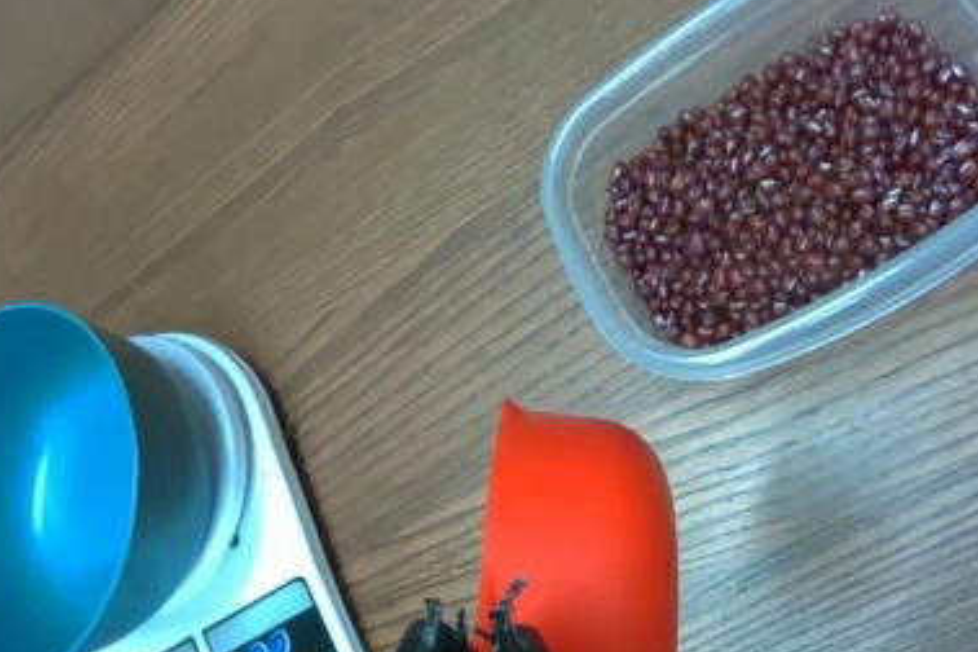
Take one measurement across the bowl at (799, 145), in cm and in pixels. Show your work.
Real size ≈ 12.0 cm
Edge pixels: (707, 7), (905, 304)
Size in pixels = √((905 − 707)² + (304 − 7)²) = 357 px
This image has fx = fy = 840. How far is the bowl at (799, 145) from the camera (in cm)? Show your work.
Depth = focal length × real size ÷ size in pixels = 840 × 12.0 ÷ 357 = 28.2 cm
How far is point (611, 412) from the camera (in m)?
0.358
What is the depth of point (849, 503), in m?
0.312
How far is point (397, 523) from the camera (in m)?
0.395
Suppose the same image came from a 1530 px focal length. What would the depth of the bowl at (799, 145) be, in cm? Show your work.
Depth = focal length × real size ÷ size in pixels = 1530 × 12.0 ÷ 357 = 51.4 cm
